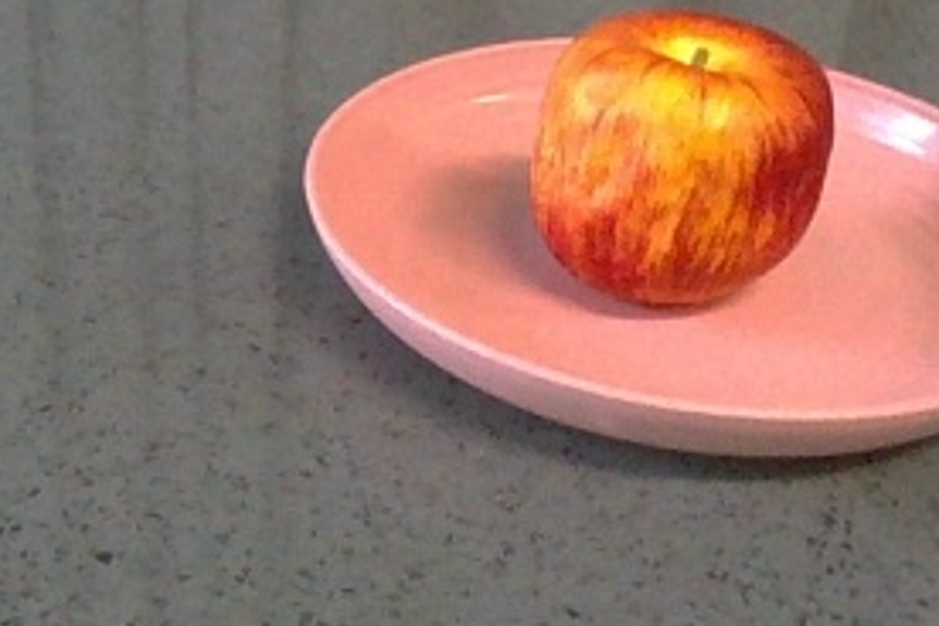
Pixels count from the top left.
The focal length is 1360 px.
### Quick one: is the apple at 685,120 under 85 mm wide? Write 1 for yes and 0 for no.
1

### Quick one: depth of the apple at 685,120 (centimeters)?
30.1 cm

